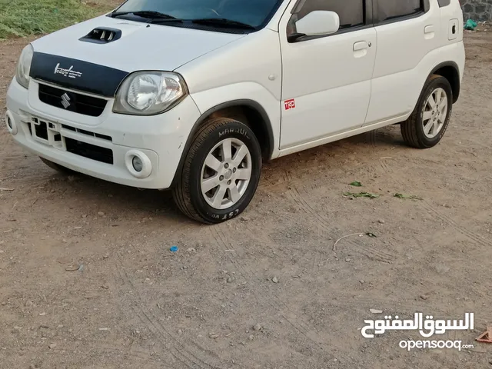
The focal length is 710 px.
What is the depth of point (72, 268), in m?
4.479
